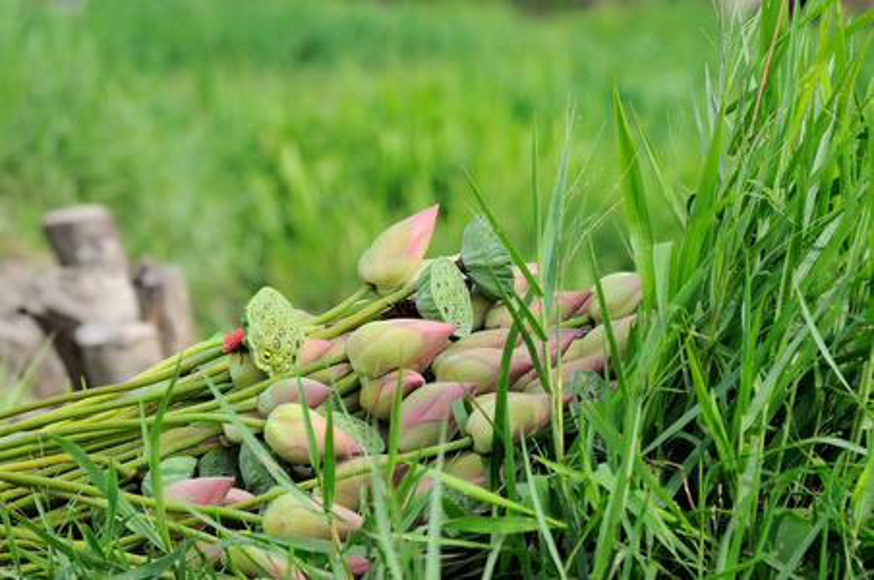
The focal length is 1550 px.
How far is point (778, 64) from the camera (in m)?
1.385
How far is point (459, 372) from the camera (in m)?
1.423
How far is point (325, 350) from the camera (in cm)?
145.9
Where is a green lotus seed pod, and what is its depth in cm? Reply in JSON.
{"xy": [273, 333], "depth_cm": 142.8}
